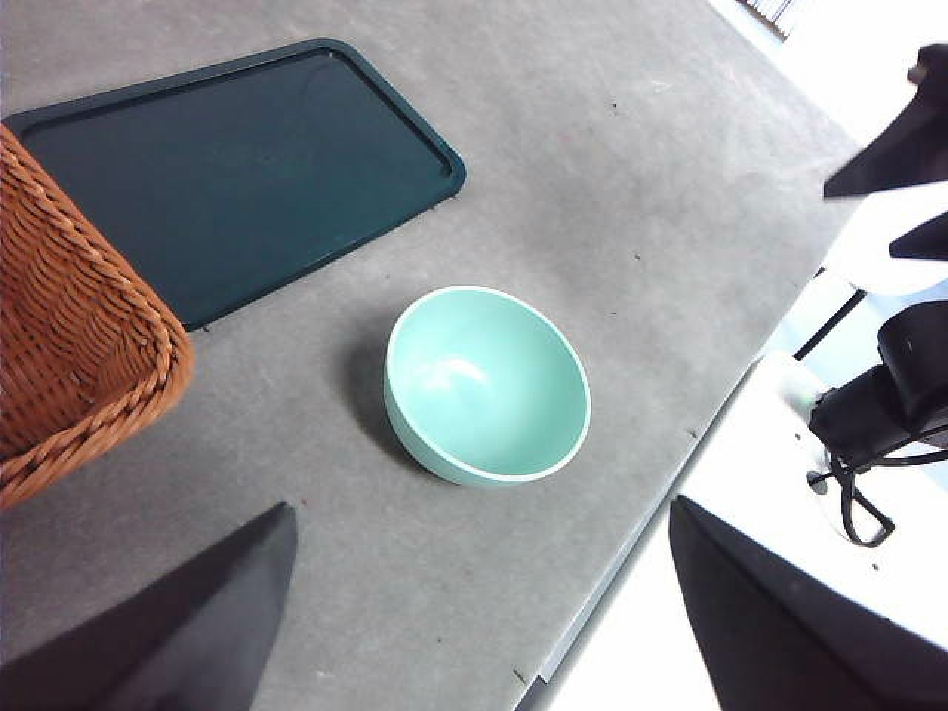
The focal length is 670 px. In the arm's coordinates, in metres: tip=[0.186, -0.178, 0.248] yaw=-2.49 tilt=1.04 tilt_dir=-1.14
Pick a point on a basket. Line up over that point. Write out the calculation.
Basket: at (74, 357)
Where the gripper would land: below the image
Offset right in the image ≈ -0.135 m
Offset up in the image ≈ 0.142 m
Image right, in the arm's axes = (cos(yaw), sin(yaw)) = (cos(-2.49), sin(-2.49)) = (-0.795, -0.606)
Image up, in the arm's axes = (-sin(yaw), cos(yaw)) = (0.606, -0.795)
Move = offset right * image right + offset up * image up = -0.135 * (-0.795, -0.606) + 0.142 * (0.606, -0.795) = (0.193, -0.031) m
Goal = tip + move = (0.186, -0.178) + (0.193, -0.031) = (0.379, -0.209) m
Distance to move = sqrt(0.193^2 + (-0.031)^2) = 0.195 m
Lined up to begin with (within 0.02 m)? 0.195 >= 0.02, so no
